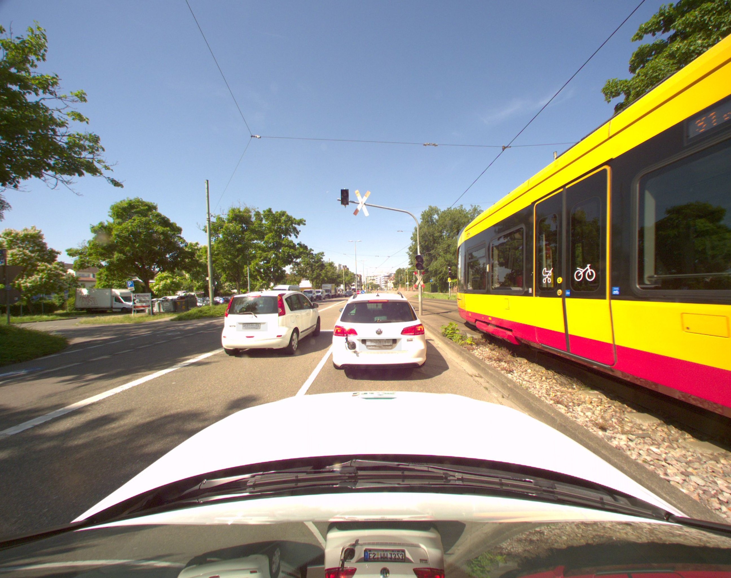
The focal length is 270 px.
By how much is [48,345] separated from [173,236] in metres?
19.1

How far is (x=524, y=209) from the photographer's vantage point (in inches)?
197

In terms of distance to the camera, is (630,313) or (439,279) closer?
(630,313)

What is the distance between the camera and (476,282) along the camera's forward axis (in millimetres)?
8527

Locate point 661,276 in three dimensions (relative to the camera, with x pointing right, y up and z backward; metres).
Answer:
(2.90, 0.11, -2.73)

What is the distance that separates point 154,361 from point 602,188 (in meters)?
8.74

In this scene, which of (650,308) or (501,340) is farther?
(501,340)

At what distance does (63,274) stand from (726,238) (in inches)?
1733

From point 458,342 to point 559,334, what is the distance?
303cm

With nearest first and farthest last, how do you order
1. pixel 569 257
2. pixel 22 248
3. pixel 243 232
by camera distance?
pixel 569 257 < pixel 243 232 < pixel 22 248

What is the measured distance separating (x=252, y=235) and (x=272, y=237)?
22.1ft

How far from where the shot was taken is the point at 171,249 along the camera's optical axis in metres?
24.2

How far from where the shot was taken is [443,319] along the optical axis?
457 inches

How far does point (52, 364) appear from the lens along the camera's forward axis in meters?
7.00

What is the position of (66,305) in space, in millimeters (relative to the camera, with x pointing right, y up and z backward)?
(-43476, -2510, -39066)

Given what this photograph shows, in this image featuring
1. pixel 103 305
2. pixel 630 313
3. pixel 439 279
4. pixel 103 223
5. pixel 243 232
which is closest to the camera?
pixel 630 313

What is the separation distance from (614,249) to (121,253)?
29.0 m

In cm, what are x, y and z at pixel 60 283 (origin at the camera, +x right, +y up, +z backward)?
(-3729, 50, -3292)

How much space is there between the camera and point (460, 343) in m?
6.97

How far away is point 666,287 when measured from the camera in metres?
2.60

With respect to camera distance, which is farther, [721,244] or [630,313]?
[630,313]

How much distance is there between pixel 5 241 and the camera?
28.5m

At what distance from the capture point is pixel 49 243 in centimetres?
3038
